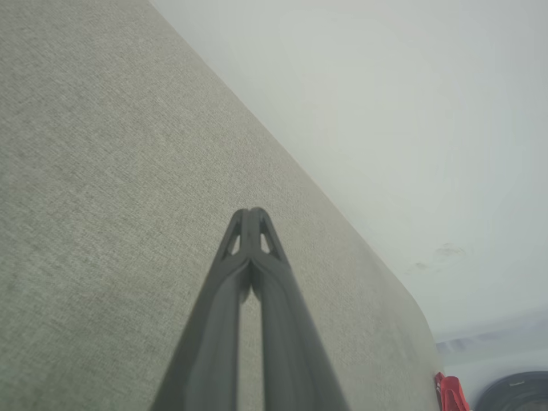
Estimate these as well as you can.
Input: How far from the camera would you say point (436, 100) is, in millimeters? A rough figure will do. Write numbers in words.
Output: Five hundred eighty-seven millimetres
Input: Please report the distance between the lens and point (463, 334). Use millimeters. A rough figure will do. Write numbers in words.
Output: One thousand one hundred fourteen millimetres
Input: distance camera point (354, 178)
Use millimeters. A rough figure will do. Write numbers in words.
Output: Seven hundred eighteen millimetres
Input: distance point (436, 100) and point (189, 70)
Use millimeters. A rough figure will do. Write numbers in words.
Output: Five hundred fifteen millimetres
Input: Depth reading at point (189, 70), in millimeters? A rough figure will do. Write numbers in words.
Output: Three hundred forty millimetres
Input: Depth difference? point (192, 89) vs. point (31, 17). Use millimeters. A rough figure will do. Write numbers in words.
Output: One hundred twenty-eight millimetres
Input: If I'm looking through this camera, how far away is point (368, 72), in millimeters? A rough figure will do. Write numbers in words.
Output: Five hundred sixty-two millimetres
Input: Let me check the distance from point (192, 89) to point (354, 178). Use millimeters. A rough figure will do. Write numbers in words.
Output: Five hundred four millimetres
